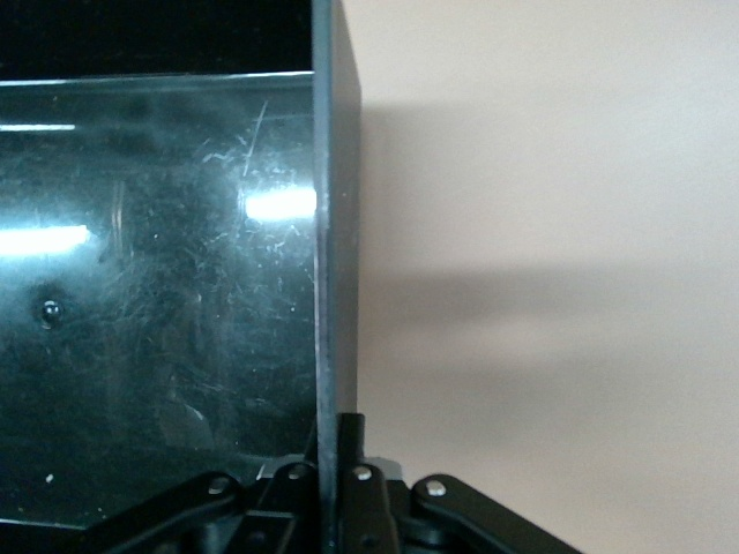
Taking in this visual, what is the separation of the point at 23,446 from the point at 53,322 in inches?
2.58

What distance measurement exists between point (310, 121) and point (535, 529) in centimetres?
16.6

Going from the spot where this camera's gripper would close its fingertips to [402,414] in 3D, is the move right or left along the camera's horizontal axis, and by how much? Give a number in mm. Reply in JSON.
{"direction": "right", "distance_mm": 29}

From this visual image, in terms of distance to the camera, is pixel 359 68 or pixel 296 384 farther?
pixel 359 68

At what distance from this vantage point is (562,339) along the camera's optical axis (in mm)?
264

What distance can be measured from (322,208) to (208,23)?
0.325 feet

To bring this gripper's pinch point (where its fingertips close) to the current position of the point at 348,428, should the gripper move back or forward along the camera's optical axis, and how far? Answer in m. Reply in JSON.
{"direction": "back", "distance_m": 0.021}

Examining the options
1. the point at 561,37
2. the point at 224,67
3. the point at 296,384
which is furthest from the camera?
the point at 561,37

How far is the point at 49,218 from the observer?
202mm

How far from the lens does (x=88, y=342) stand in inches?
8.15

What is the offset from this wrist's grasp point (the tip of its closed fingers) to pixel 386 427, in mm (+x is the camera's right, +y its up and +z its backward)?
(19, -31, -107)

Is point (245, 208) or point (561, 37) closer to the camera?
point (245, 208)

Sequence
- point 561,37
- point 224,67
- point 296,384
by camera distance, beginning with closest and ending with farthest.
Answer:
point 224,67 < point 296,384 < point 561,37

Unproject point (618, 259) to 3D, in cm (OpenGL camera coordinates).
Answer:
(14.3, 1.1, -25.8)

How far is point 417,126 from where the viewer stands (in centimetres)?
24.7

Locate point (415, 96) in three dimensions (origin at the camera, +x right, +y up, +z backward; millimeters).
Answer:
(23, 100, -245)

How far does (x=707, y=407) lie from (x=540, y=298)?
4.99 inches

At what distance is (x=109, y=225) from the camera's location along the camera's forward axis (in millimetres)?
199

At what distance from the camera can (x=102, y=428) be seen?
0.212m

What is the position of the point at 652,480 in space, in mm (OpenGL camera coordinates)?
(176, -127, -277)

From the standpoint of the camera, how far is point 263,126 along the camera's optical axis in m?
0.190

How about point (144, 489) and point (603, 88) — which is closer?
point (144, 489)

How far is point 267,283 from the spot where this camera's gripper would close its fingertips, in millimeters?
76

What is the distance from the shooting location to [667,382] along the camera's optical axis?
0.881 ft

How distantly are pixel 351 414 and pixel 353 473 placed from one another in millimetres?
37

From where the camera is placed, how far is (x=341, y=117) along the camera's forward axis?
0.110 meters

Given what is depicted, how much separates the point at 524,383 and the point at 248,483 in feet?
0.538
